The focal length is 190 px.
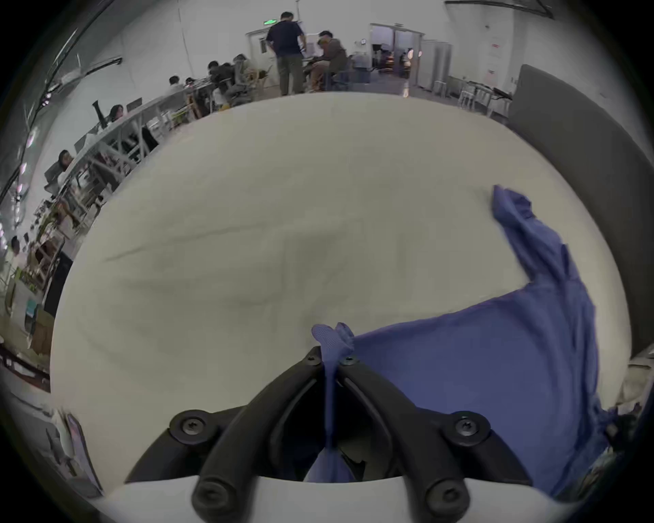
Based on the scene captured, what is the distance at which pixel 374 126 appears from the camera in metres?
0.392

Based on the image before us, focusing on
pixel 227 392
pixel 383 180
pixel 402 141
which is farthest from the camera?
pixel 402 141

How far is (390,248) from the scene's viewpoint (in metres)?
0.200

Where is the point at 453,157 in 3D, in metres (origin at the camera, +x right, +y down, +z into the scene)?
(0.267, -0.221, 0.315)

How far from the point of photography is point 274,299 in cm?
17.6

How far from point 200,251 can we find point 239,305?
99 mm

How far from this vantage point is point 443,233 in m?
0.209

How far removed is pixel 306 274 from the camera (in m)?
0.188

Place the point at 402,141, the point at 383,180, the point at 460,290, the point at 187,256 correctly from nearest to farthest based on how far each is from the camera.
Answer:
the point at 460,290, the point at 187,256, the point at 383,180, the point at 402,141

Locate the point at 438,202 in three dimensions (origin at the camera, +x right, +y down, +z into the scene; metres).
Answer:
(0.158, -0.086, 0.238)

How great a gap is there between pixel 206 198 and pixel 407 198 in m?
0.309

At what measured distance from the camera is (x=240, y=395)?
13.3cm

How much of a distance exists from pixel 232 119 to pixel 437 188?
74.1 cm

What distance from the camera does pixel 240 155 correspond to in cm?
34.3

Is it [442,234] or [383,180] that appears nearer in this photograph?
[442,234]

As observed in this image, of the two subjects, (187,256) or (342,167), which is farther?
(342,167)

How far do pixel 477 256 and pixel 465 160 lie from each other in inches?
10.72

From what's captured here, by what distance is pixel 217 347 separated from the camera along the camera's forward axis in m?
0.156

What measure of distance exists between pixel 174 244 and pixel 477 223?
0.429 m

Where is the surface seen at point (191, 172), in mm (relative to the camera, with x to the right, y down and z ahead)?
(-302, -199, 332)

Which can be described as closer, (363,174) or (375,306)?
(375,306)

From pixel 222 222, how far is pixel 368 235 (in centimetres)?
18.9

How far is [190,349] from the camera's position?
0.154 m
